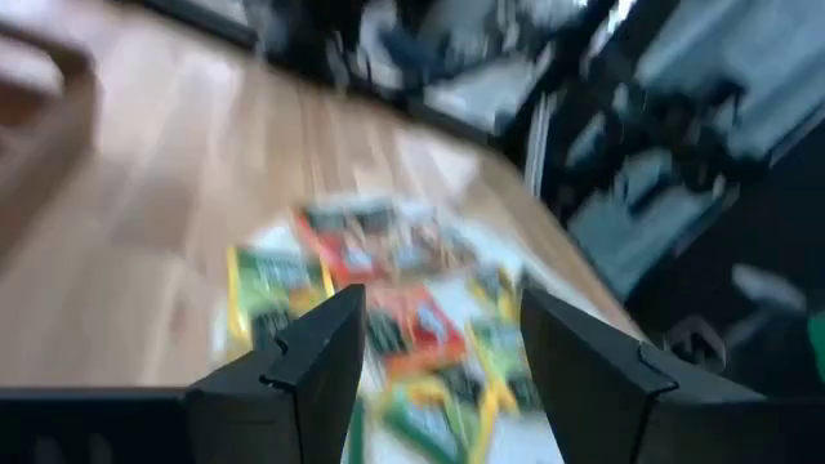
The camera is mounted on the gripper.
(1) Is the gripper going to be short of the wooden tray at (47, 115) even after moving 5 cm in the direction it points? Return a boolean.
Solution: true
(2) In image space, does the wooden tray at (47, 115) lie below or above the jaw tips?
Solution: In the image, the wooden tray at (47, 115) is above the jaw tips.
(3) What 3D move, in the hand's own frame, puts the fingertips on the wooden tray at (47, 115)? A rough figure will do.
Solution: Move 19 cm to the left, 4 cm up and 12 cm forward.
